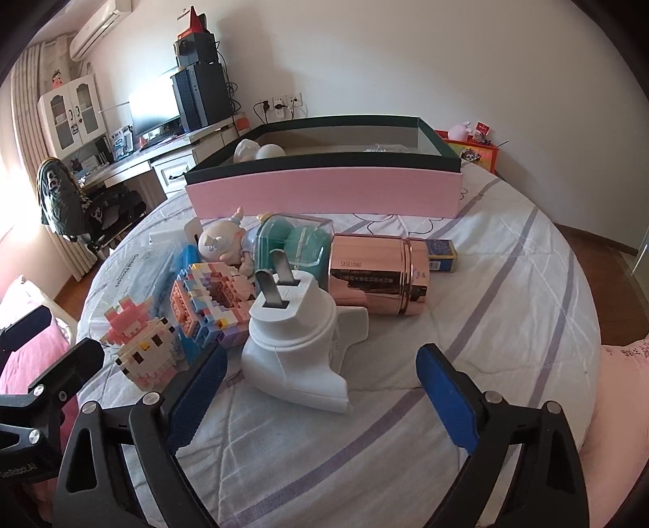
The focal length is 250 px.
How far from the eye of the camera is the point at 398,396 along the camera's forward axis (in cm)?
10.7

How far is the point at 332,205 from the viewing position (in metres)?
0.229

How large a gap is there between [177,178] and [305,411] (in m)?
1.294

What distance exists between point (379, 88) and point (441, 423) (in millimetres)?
1453

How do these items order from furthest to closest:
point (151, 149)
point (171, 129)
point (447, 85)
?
point (171, 129) > point (151, 149) > point (447, 85)

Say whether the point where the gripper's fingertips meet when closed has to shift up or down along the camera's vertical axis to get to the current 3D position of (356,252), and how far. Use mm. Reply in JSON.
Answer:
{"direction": "up", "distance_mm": 50}

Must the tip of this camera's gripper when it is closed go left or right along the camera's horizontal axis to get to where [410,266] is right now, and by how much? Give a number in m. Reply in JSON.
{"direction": "right", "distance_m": 0.044}

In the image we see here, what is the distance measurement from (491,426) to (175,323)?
0.604ft

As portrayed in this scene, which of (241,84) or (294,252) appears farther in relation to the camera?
(241,84)

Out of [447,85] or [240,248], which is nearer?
[240,248]

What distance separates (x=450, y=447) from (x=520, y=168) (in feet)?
5.753

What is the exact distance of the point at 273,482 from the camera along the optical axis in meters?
0.081

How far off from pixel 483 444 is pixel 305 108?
5.010 feet

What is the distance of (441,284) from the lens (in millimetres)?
153

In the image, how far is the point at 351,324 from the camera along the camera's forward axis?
0.413 feet

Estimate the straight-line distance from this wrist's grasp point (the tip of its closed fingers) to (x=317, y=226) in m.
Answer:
0.069

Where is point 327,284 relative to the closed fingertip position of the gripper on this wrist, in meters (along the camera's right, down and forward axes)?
(0.003, -0.033, 0.003)

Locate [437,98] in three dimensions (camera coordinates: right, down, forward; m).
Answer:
(0.633, -0.974, 0.982)

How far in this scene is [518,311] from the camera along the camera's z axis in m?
0.125

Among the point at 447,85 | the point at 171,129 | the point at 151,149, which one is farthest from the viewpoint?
the point at 171,129

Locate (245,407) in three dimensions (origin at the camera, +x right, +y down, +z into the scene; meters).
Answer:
(-0.038, 0.065, 0.111)

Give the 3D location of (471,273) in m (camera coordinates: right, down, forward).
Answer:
(0.109, -0.003, 0.156)

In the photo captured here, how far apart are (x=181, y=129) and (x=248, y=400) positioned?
5.399 feet

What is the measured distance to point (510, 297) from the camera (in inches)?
5.29

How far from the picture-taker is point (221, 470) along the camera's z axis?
85 mm

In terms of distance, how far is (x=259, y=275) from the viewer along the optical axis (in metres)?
0.088
